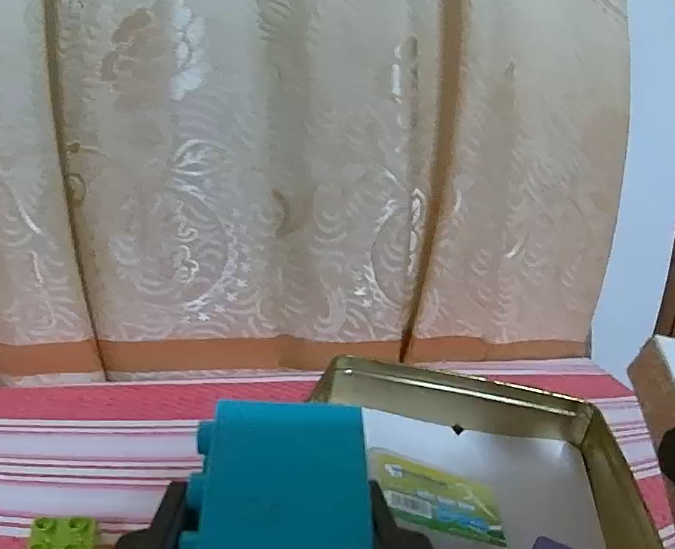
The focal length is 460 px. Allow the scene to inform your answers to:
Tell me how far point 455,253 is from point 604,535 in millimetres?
253

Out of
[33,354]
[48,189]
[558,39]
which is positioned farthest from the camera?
[558,39]

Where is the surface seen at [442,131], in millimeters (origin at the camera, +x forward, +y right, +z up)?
(359, 87, 120)

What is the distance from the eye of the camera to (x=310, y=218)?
14.55 inches

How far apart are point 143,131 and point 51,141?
0.070 meters

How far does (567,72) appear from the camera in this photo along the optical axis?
0.365 m

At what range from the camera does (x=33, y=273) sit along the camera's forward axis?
0.298m

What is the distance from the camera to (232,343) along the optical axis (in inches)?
14.71

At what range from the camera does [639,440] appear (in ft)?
1.095

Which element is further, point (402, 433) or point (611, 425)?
point (611, 425)

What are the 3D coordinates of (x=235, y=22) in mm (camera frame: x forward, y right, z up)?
(290, -64, 186)

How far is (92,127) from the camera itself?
29.7 centimetres

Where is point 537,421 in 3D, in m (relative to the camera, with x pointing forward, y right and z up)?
(0.296, 0.148, -0.097)

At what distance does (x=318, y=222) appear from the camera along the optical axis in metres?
0.371

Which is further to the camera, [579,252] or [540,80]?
[579,252]

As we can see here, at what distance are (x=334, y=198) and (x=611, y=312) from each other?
0.472 meters

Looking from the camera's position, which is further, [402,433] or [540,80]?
[540,80]

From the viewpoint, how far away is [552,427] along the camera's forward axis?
0.293 meters

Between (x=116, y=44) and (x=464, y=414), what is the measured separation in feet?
1.203

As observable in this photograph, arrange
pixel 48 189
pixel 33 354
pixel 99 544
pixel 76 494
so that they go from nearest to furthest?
pixel 99 544
pixel 76 494
pixel 48 189
pixel 33 354

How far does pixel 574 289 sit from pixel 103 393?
47.8cm

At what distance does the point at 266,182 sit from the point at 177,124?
0.263ft

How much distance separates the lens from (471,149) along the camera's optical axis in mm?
353
